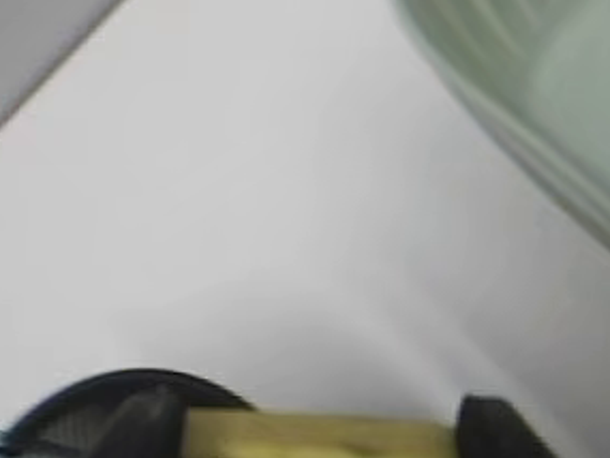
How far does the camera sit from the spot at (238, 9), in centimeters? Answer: ~35.9 centimeters
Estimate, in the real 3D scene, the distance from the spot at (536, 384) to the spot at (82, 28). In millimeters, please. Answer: ~197 millimeters
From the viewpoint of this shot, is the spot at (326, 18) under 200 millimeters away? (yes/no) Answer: no
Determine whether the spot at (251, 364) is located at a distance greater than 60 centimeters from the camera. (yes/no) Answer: no
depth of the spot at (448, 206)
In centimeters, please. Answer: ~31.5 centimeters
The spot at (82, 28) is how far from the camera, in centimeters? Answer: ~36.8 centimeters
